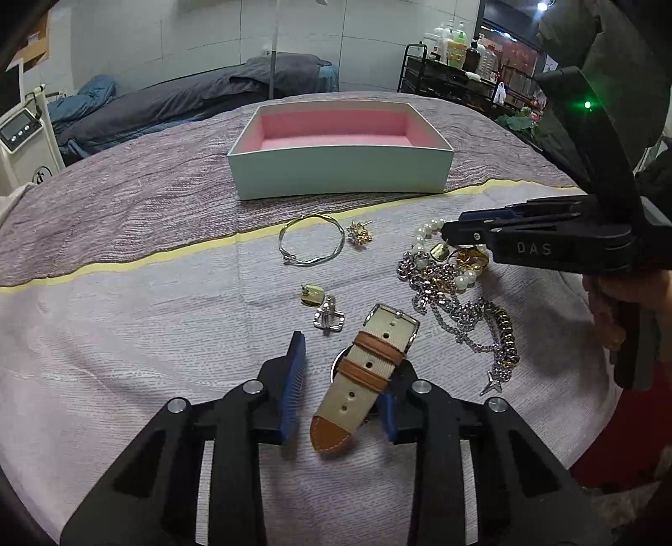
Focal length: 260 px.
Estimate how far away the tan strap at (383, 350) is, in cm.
9.0
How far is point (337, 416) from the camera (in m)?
0.078
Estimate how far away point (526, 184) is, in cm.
25.1
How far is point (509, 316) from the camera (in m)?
0.140
